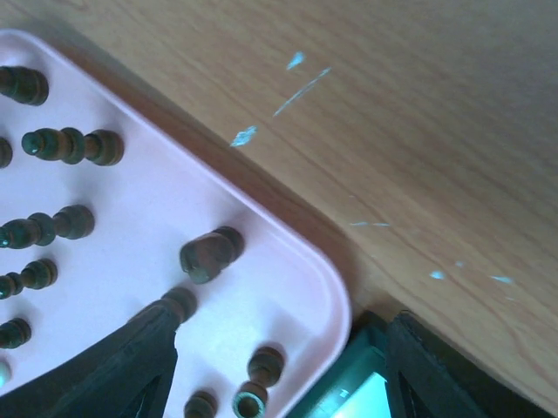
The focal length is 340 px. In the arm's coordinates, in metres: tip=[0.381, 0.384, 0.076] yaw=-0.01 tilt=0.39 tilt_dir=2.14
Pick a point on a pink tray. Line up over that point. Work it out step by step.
Pink tray: at (282, 295)
Where the gripper would land: (312, 271)
Offset right in the image ≈ -0.014 m
Offset up in the image ≈ -0.012 m
Image right, in the arm's axes = (cos(yaw), sin(yaw)) = (cos(-0.01), sin(-0.01)) = (1.000, -0.010)
Image up, in the arm's axes = (-sin(yaw), cos(yaw)) = (0.010, 1.000)
Move = offset right × image right + offset up × image up = -0.014 × (1.000, -0.010) + (-0.012) × (0.010, 1.000) = (-0.014, -0.012) m
Goal = tip + move = (0.381, 0.384) + (-0.014, -0.012) = (0.367, 0.372) m
Distance to move = √((-0.014)² + (-0.012)²) = 0.018 m
Already lined up (within 0.02 m)? 0.018 < 0.02, so yes
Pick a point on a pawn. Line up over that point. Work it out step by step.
Pawn: at (66, 144)
Where the gripper would land: (312, 271)
Offset right in the image ≈ -0.093 m
Offset up in the image ≈ 0.054 m
Image right, in the arm's axes = (cos(yaw), sin(yaw)) = (cos(-0.01), sin(-0.01)) = (1.000, -0.010)
Image up, in the arm's axes = (-sin(yaw), cos(yaw)) = (0.010, 1.000)
Move = offset right × image right + offset up × image up = -0.093 × (1.000, -0.010) + 0.054 × (0.010, 1.000) = (-0.092, 0.055) m
Goal = tip + move = (0.381, 0.384) + (-0.092, 0.055) = (0.289, 0.439) m
Distance to move = √((-0.092)² + 0.055²) = 0.107 m
Already lined up (within 0.02 m)? 0.107 ≥ 0.02, so no
